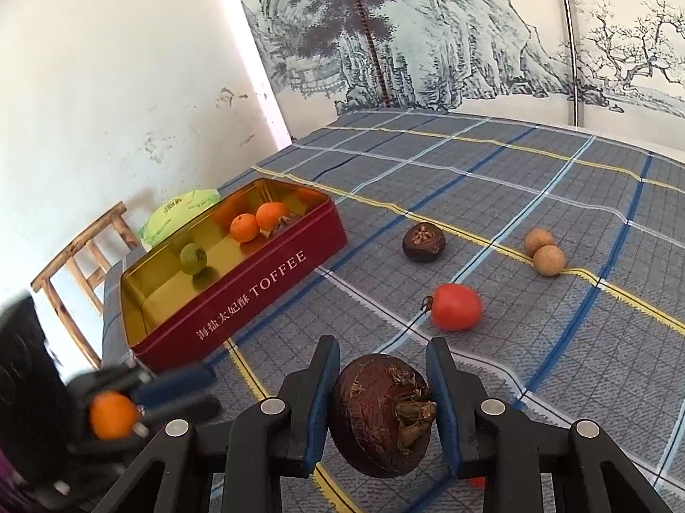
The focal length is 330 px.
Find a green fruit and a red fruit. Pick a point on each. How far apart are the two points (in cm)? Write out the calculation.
Green fruit: at (193, 256), depth ≈ 33.4 cm
Red fruit: at (453, 304), depth ≈ 20.4 cm
Offset in the image plane ≈ 26.5 cm
Depth offset = 33.4 - 20.4 = 13.0 cm
Straight-line distance = sqrt(offset in the image plane^2 + depth offset^2) = sqrt(26.5^2 + 13.0^2) = 29.5 cm
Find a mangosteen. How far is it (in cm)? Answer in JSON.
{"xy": [380, 413], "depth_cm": 8.6}
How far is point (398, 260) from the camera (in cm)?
29.1
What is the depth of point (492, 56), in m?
0.581
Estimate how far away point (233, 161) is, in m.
1.107
